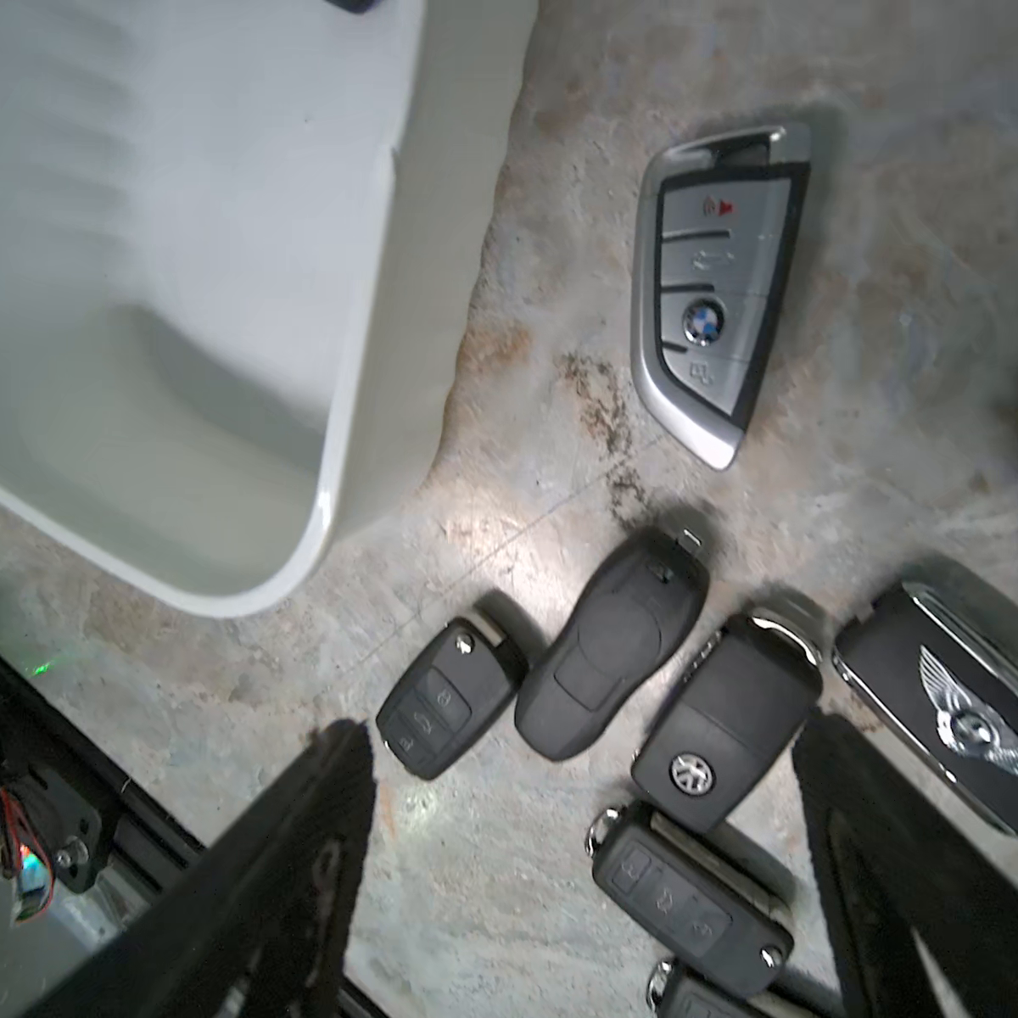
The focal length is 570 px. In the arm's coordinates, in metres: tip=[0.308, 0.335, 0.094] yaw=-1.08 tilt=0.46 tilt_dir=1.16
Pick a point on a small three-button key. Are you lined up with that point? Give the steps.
Small three-button key: pixel (440, 707)
Going straight down, the gripper lands at: (647, 673)
Offset right in the picture ≈ -0.068 m
Offset up in the picture ≈ -0.021 m
Picture right, in the arm's axes = (cos(yaw), sin(yaw)) = (cos(-1.08), sin(-1.08)) = (0.471, -0.882)
Picture up, in the arm's axes = (-sin(yaw), cos(yaw)) = (0.882, 0.471)
Move = offset right × picture right + offset up × picture up = -0.068 × (0.471, -0.882) + (-0.021) × (0.882, 0.471) = (-0.051, 0.050) m
Goal = tip + move = (0.308, 0.335) + (-0.051, 0.050) = (0.257, 0.385) m
Distance to move = √((-0.051)² + 0.050²) = 0.071 m
Lined up (within 0.02 m)? 0.071 ≥ 0.02, so no
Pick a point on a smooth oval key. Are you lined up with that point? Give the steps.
Smooth oval key: pixel (609, 656)
Going straight down, the gripper lands at: (647, 673)
Offset right in the picture ≈ -0.011 m
Offset up in the picture ≈ 0.003 m
Picture right, in the arm's axes = (cos(yaw), sin(yaw)) = (cos(-1.08), sin(-1.08)) = (0.471, -0.882)
Picture up, in the arm's axes = (-sin(yaw), cos(yaw)) = (0.882, 0.471)
Move = offset right × picture right + offset up × picture up = -0.011 × (0.471, -0.882) + 0.003 × (0.882, 0.471) = (-0.003, 0.011) m
Goal = tip + move = (0.308, 0.335) + (-0.003, 0.011) = (0.305, 0.346) m
Distance to move = √((-0.003)² + 0.011²) = 0.011 m
Lined up (within 0.02 m)? 0.011 < 0.02, so yes
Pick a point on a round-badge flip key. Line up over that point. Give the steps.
Round-badge flip key: pixel (718, 732)
Going straight down, the gripper lands at: (647, 673)
Offset right in the picture ≈ 0.020 m
Offset up in the picture ≈ -0.015 m
Picture right, in the arm's axes = (cos(yaw), sin(yaw)) = (cos(-1.08), sin(-1.08)) = (0.471, -0.882)
Picture up, in the arm's axes = (-sin(yaw), cos(yaw)) = (0.882, 0.471)
Move = offset right × picture right + offset up × picture up = 0.020 × (0.471, -0.882) + (-0.015) × (0.882, 0.471) = (-0.004, -0.025) m
Goal = tip + move = (0.308, 0.335) + (-0.004, -0.025) = (0.304, 0.310) m
Distance to move = √((-0.004)² + (-0.025)²) = 0.025 m
Lined up to begin with (within 0.02 m)? 0.025 ≥ 0.02, so no
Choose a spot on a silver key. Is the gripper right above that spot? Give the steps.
Silver key: pixel (718, 292)
Going straight down, the gripper lands at: (647, 673)
Offset right in the picture ≈ 0.017 m
Offset up in the picture ≈ 0.095 m
Picture right, in the arm's axes = (cos(yaw), sin(yaw)) = (cos(-1.08), sin(-1.08)) = (0.471, -0.882)
Picture up, in the arm's axes = (-sin(yaw), cos(yaw)) = (0.882, 0.471)
Move = offset right × picture right + offset up × picture up = 0.017 × (0.471, -0.882) + 0.095 × (0.882, 0.471) = (0.092, 0.030) m
Goal = tip + move = (0.308, 0.335) + (0.092, 0.030) = (0.400, 0.365) m
Distance to move = √(0.092² + 0.030²) = 0.097 m
Lined up (within 0.02 m)? 0.097 ≥ 0.02, so no
